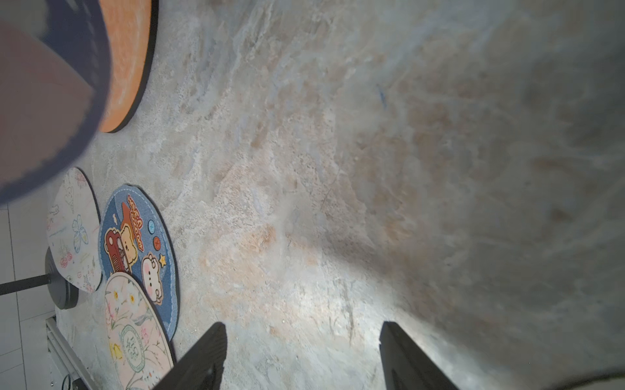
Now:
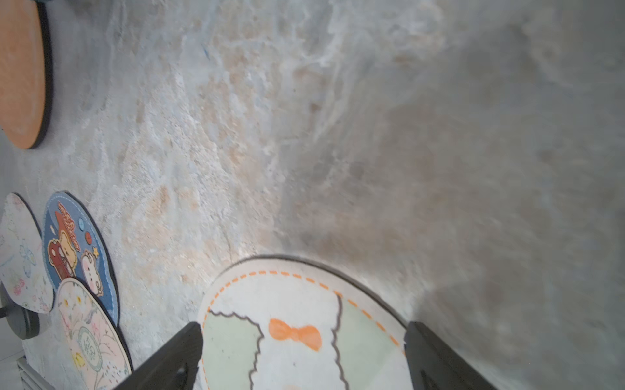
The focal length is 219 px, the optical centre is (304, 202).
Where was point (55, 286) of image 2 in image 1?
[105, 272]
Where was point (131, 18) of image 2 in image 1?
[275, 30]
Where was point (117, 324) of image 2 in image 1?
[171, 338]
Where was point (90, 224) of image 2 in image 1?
[162, 230]
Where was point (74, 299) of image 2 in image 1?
[126, 296]
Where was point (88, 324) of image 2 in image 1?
[137, 325]
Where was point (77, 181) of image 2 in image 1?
[155, 181]
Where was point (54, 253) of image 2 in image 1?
[111, 241]
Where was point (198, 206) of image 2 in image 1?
[317, 265]
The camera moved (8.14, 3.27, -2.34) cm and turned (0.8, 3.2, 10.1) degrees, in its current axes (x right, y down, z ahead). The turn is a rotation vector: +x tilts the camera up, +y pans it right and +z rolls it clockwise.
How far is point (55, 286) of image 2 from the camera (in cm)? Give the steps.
Match in image 1: (105, 272)
Lens distortion: small, but non-square pixels can throw off triangulation
Depth: about 31.7 cm
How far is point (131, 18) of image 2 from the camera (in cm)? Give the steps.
Match in image 1: (275, 30)
Lens distortion: small, but non-square pixels can throw off triangulation
Depth: about 15.5 cm
